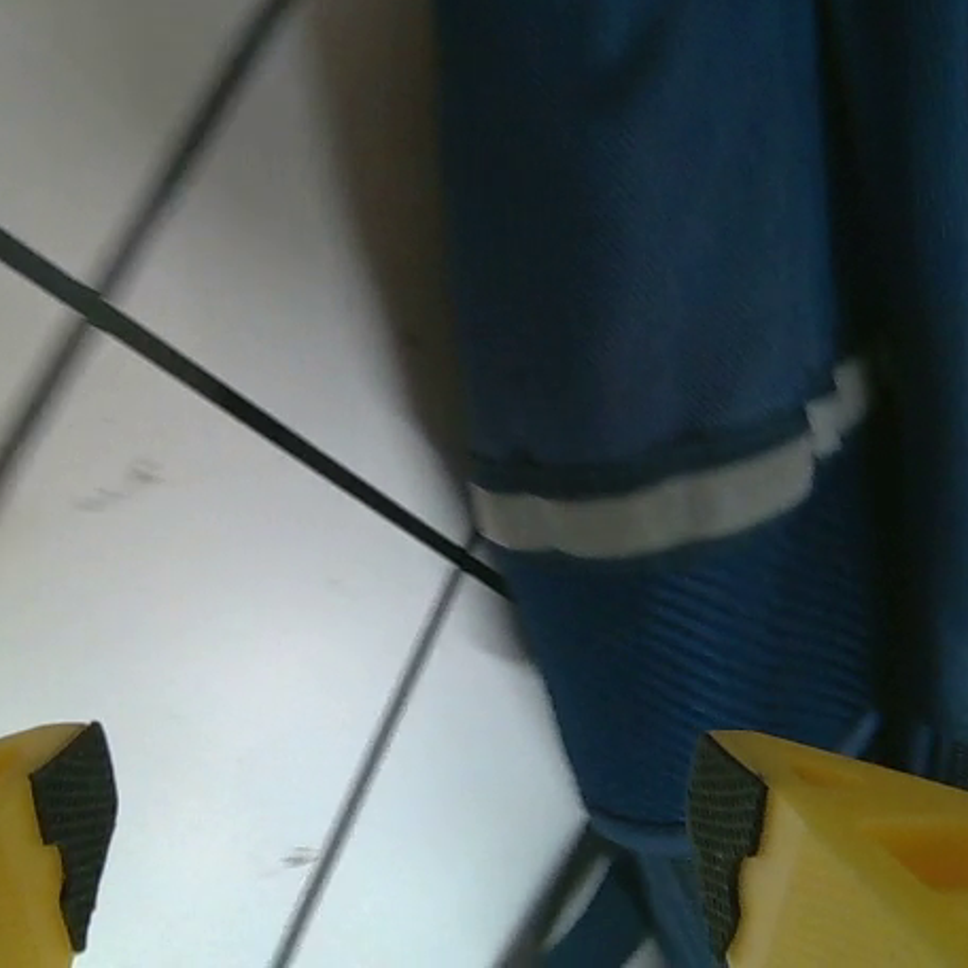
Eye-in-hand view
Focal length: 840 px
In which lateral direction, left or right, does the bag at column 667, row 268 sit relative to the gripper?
That's right.

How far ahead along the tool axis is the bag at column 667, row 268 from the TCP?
Close to 5.4 centimetres.

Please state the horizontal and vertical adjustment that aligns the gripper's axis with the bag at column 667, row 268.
Go 3.9 centimetres to the right and 4.3 centimetres up.

